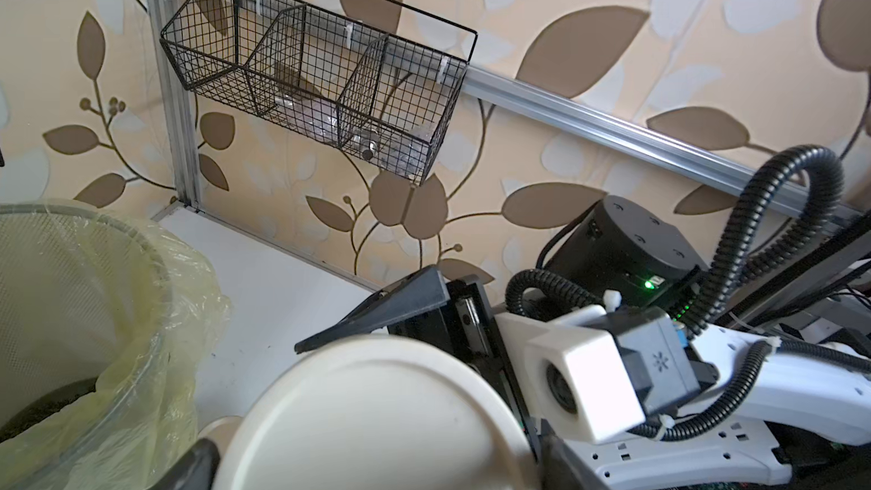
[request] Straight-line distance, gripper fingertips to the yellow liner at column 170, row 377?
A. 25.5 centimetres B. 39.2 centimetres
[reply] A
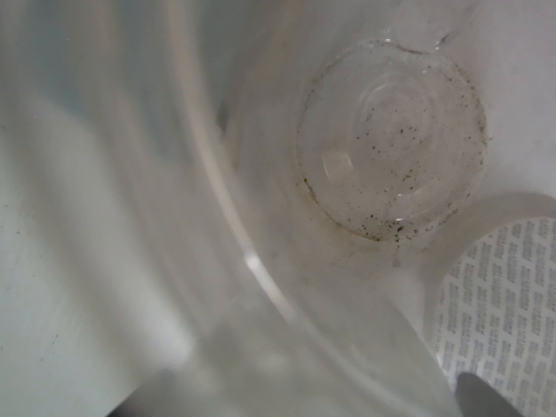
[request] Straight-line distance, gripper fingertips to the silver-white dotted lid at column 532, row 304?
A. 6.1 centimetres B. 10.0 centimetres
[reply] B
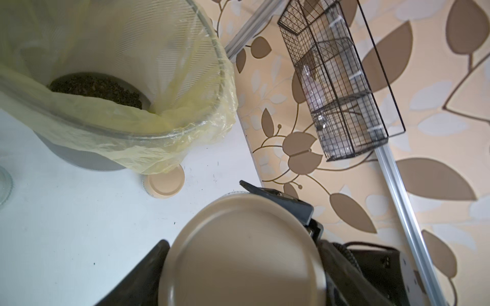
[request] Straight-line distance, gripper fingertips to the grey bin at column 79, row 158?
A. 60.2 centimetres B. 41.6 centimetres
[reply] B
